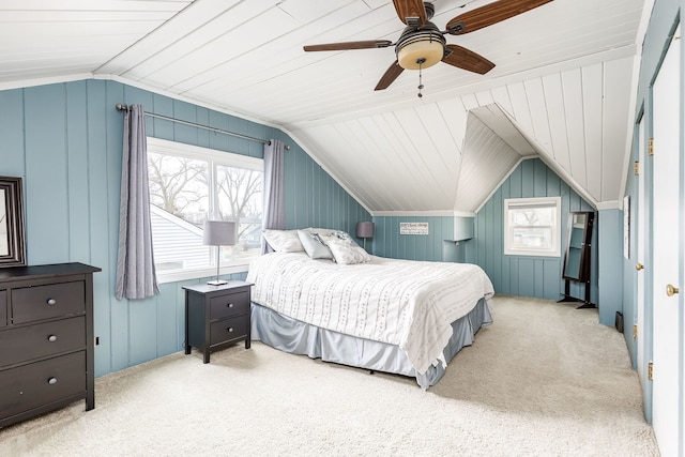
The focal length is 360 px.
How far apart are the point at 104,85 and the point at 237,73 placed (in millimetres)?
1056

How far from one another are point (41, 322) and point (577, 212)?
19.7ft

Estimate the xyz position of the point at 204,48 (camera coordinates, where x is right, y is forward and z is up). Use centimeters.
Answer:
(-94, 248, 123)

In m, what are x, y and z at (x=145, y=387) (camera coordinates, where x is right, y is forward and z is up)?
(-1.44, 2.63, -1.16)

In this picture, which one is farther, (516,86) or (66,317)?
(516,86)

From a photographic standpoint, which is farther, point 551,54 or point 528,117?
point 528,117

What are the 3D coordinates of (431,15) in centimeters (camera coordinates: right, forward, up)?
(51, 204, 121)

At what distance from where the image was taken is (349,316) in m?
2.93

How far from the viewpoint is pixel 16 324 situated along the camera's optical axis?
2.04 metres

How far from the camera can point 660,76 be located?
1.68 meters

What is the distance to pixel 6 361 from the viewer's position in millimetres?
2002

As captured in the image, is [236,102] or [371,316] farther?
[236,102]

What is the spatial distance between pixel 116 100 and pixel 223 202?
4.37 feet

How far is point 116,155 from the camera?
2959 millimetres

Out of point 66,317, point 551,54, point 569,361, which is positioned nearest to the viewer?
point 66,317

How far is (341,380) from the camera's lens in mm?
2750

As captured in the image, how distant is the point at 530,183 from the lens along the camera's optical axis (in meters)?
5.64

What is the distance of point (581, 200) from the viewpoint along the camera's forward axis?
526 cm

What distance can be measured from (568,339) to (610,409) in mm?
1531

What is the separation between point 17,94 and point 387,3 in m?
2.50

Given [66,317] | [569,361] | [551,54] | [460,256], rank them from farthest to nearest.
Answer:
[460,256]
[569,361]
[551,54]
[66,317]

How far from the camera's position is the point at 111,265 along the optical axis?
2928 mm

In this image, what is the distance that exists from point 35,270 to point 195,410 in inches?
52.8
